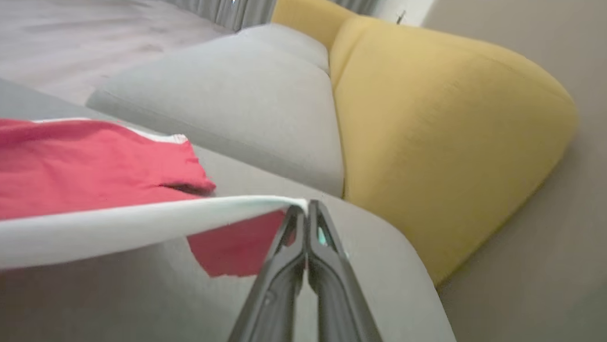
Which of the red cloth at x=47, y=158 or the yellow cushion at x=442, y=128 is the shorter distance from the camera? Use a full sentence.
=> Of the red cloth at x=47, y=158 and the yellow cushion at x=442, y=128, the shallower in depth is the red cloth.
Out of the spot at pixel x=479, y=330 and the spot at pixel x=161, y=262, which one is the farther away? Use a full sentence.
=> For the spot at pixel x=479, y=330 versus the spot at pixel x=161, y=262, the deeper object is the spot at pixel x=479, y=330.
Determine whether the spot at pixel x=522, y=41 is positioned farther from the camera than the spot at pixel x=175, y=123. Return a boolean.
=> true
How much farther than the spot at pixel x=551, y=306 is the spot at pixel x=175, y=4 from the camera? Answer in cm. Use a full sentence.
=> The distance from the camera to the spot at pixel x=175, y=4 exceeds that to the spot at pixel x=551, y=306 by 282.9 cm.
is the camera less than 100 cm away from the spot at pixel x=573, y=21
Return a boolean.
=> true
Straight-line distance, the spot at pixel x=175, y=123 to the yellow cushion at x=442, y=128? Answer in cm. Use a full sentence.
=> The estimated distance from the yellow cushion at x=442, y=128 to the spot at pixel x=175, y=123 is 49.7 cm.
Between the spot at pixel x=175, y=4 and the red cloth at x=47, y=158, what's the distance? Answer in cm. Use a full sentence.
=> A string stretched from the spot at pixel x=175, y=4 to the red cloth at x=47, y=158 would measure 376.1 cm.
